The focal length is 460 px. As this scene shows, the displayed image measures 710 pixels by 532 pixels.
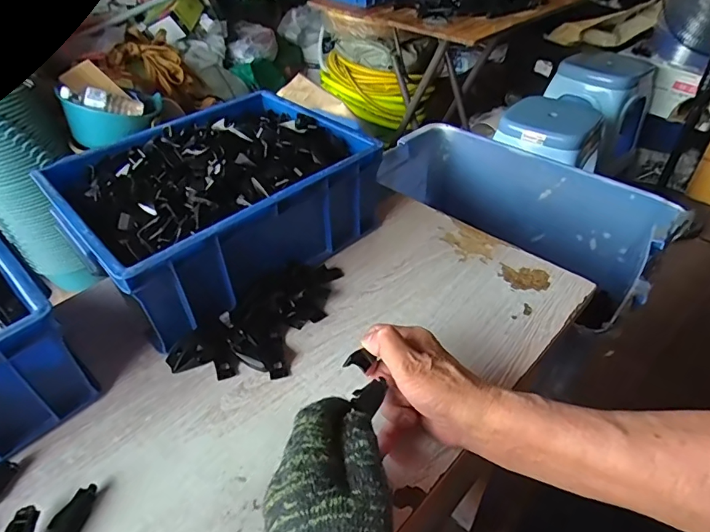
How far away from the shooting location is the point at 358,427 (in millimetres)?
335

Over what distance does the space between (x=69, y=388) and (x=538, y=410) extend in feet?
1.350

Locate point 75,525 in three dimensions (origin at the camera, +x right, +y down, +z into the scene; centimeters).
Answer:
(-22.3, 20.7, 36.5)

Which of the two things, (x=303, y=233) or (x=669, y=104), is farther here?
(x=669, y=104)

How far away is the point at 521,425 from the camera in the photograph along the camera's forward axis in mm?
342

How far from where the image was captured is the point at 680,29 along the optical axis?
149.0cm

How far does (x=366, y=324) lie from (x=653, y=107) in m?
1.912

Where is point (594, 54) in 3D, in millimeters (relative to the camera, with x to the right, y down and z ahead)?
(984, -873, 1886)

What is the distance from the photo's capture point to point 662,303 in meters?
1.501

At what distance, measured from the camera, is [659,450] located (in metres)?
0.313

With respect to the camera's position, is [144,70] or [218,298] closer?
[218,298]

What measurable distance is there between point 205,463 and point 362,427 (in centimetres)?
16.4

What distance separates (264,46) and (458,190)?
71.15 inches

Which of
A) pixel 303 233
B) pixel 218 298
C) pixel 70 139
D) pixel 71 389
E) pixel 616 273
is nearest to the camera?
pixel 71 389

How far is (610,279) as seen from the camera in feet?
2.908

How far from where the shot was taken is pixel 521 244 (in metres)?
0.984

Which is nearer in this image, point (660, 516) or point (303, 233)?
point (660, 516)

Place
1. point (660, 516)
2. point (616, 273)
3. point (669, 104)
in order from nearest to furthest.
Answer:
point (660, 516)
point (616, 273)
point (669, 104)

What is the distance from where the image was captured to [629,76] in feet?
5.688

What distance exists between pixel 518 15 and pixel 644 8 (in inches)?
28.54

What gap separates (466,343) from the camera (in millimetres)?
491

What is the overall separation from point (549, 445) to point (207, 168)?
43.6 centimetres

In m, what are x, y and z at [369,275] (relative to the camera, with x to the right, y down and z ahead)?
(0.018, 0.012, 0.579)
